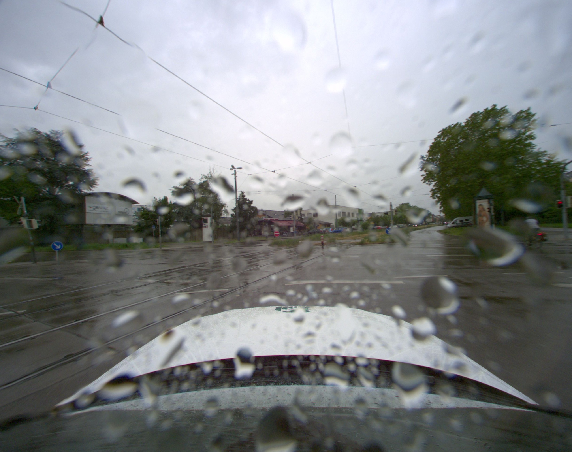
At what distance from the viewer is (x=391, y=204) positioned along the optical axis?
2126 centimetres

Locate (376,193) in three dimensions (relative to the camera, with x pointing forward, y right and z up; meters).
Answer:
(18.14, 7.34, 2.65)

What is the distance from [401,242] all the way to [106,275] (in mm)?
18489

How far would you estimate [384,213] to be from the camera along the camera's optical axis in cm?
1810

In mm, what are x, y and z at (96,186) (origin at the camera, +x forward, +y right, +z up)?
(36718, -33238, 6523)

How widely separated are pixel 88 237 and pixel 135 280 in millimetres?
41256

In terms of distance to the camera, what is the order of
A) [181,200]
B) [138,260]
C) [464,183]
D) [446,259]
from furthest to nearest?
[181,200] > [464,183] > [138,260] > [446,259]

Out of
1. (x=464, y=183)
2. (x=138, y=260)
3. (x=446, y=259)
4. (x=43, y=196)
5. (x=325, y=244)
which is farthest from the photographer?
(x=43, y=196)

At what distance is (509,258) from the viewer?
793 cm

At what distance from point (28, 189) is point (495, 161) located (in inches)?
2202

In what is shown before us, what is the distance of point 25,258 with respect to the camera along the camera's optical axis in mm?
12909

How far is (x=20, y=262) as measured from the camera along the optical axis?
1540cm

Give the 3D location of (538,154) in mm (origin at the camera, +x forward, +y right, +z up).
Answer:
(25131, 29218, 8134)

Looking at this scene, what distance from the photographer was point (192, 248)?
40.1 metres

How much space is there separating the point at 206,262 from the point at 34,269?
1168 cm

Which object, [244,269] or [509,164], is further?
[509,164]

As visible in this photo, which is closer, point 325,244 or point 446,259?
point 446,259

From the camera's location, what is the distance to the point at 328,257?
1045 cm

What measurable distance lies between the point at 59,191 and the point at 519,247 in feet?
170

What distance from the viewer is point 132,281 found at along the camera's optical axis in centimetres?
704

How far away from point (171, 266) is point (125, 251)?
56.9ft

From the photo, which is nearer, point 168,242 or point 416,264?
point 416,264

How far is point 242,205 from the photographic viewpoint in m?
38.8
